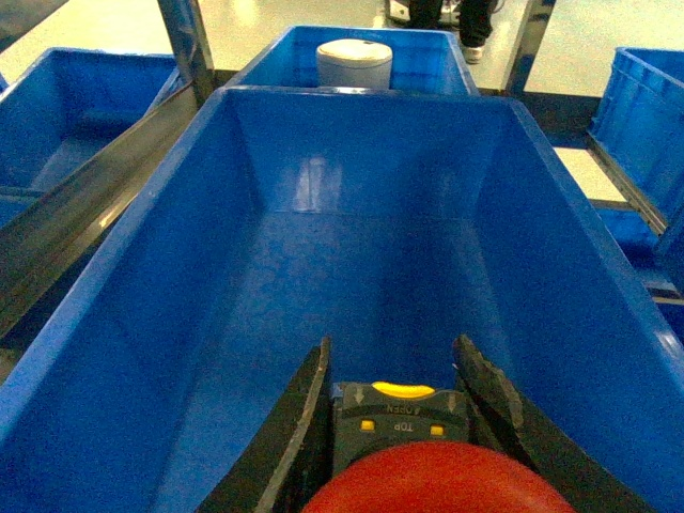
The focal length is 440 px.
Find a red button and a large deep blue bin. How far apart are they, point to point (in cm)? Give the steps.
Red button: pixel (438, 479), depth: about 5.7 cm
Large deep blue bin: pixel (140, 246), depth: about 30.8 cm
Difference across the image: about 16.6 cm
Depth difference = 30.8 - 5.7 = 25.1 cm
Distance = sqrt(difference across the image^2 + depth difference^2) = sqrt(16.6^2 + 25.1^2) = 30.1 cm
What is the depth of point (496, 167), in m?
0.520
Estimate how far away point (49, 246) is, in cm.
55.1
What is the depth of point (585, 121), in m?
0.923
